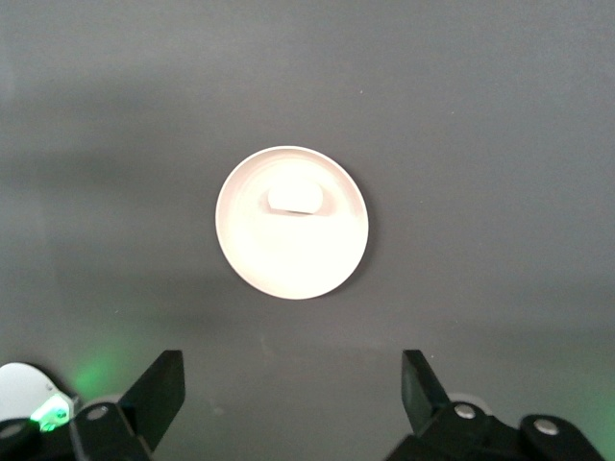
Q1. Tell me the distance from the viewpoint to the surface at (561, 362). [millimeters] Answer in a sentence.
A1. The range from the camera to the surface at (561, 362) is 471 millimeters.

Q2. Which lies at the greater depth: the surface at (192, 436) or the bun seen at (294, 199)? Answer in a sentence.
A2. Of the two, the surface at (192, 436) and the bun seen at (294, 199), the farther is the surface at (192, 436).

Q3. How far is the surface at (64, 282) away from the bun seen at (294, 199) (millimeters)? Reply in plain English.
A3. Straight-line distance, the surface at (64, 282) to the bun seen at (294, 199): 405 millimeters.

